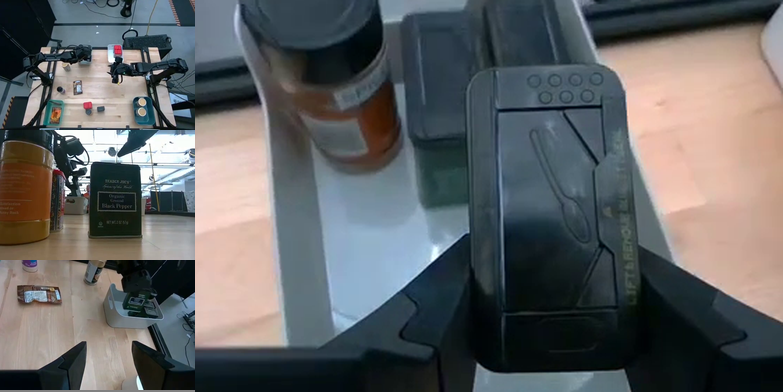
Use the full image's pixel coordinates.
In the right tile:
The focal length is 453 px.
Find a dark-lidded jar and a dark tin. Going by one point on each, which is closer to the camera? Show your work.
Dark-lidded jar: pixel (319, 53), depth ≈ 14.4 cm
Dark tin: pixel (556, 211), depth ≈ 8.1 cm
Comparison: 8.1 < 14.4
Answer: dark tin
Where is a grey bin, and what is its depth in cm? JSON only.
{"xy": [300, 276], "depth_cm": 18.1}
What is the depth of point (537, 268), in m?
0.080
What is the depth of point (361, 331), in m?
0.062
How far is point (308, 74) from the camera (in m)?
0.152
